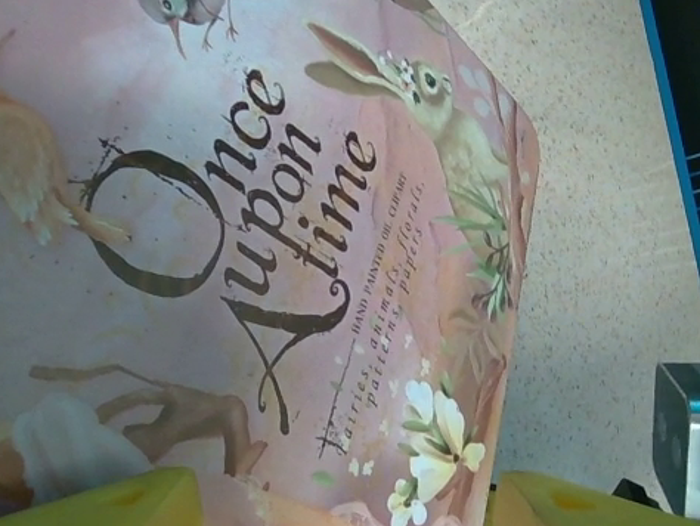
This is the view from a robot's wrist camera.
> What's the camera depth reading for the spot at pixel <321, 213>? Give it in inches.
Roughly 5.3 inches.
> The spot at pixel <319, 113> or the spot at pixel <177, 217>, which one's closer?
The spot at pixel <177, 217>.
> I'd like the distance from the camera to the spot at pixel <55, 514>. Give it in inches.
Roughly 2.8 inches.
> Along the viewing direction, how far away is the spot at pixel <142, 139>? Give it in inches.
Roughly 4.2 inches.
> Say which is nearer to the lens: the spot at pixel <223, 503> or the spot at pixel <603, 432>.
The spot at pixel <223, 503>.
